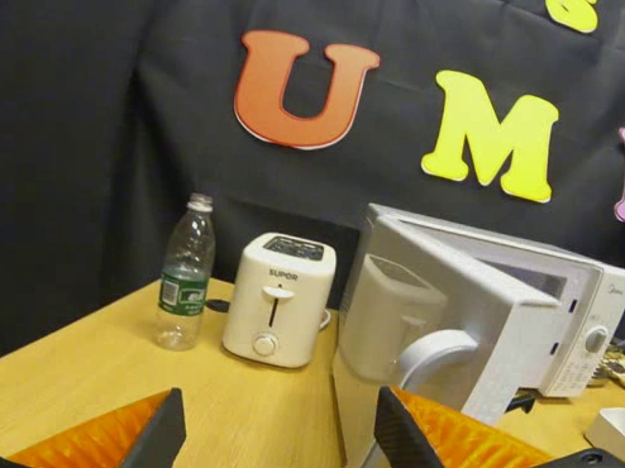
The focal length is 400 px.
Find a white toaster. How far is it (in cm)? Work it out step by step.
Pixel: (284, 271)
Endpoints: (233, 288), (325, 311)
Span in pixels = sqrt((325 - 233)^2 + (311 - 288)^2) = 95 px
True span: about 11.6 cm
Distance = focal length * true span / span in pixels = 400 * 11.6 / 95 = 48.8 cm
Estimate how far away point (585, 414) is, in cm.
42.0
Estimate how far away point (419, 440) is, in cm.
10.0
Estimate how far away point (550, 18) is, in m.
0.811
